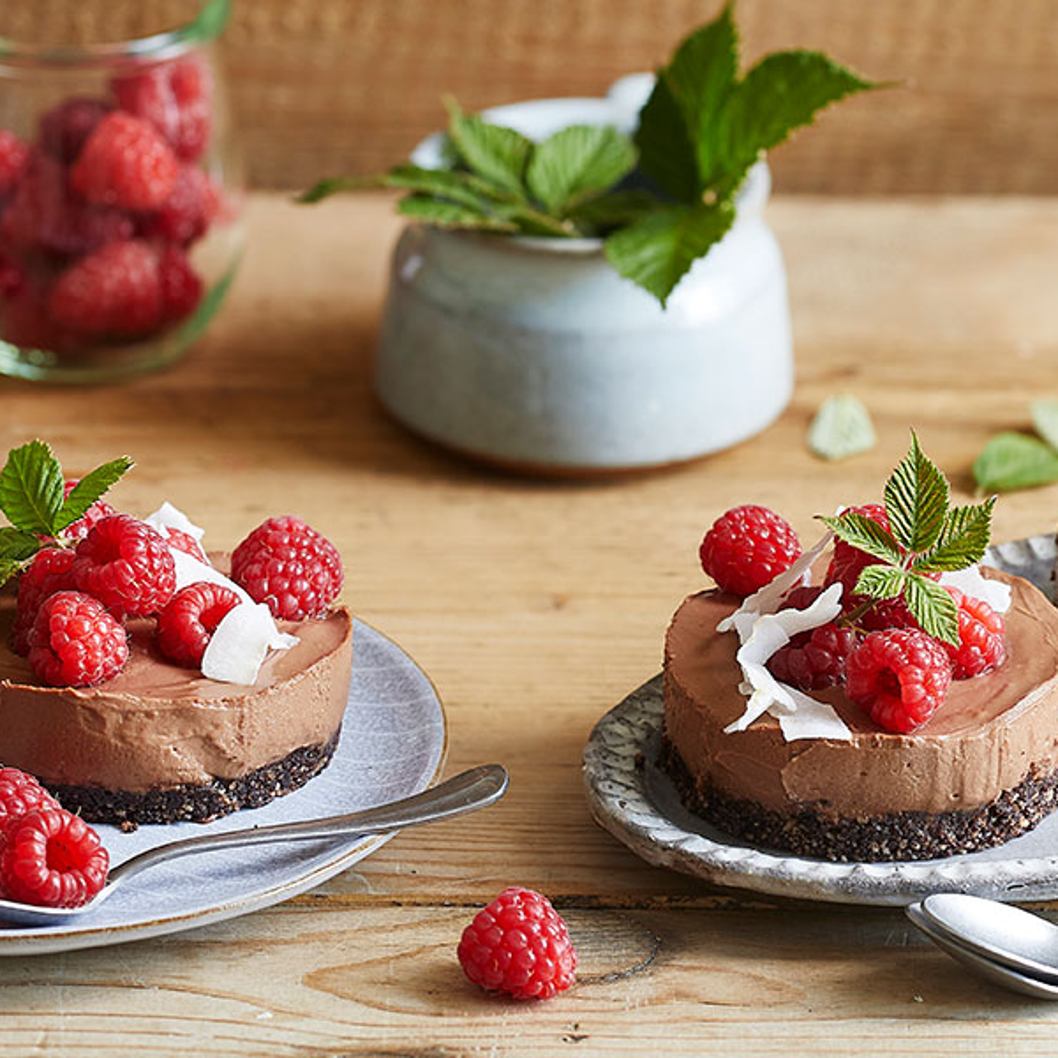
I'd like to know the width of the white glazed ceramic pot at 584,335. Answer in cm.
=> 10.1 cm.
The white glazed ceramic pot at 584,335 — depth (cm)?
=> 76.4 cm.
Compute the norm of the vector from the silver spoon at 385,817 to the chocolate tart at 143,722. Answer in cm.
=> 5.0 cm.
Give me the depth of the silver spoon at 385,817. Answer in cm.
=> 60.2 cm.
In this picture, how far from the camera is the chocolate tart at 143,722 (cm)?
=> 60.3 cm.
